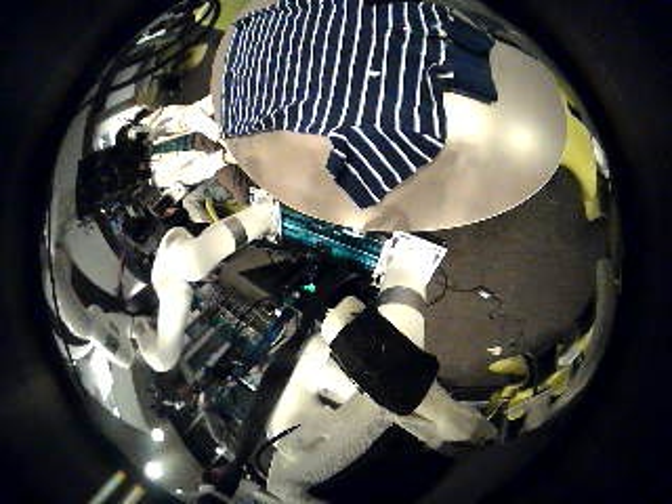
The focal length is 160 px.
- Say which is more distant from the camera: the spot at pixel (332, 200) or the spot at pixel (448, 202).
- The spot at pixel (332, 200).
- How far from the camera would you say the spot at pixel (463, 299) is?
- 103.2 cm.
- Please give distance of the spot at pixel (463, 299) from the spot at pixel (227, 181).
- 184.5 cm.
- Report the depth value at the spot at pixel (248, 278).
- 40.0 cm.
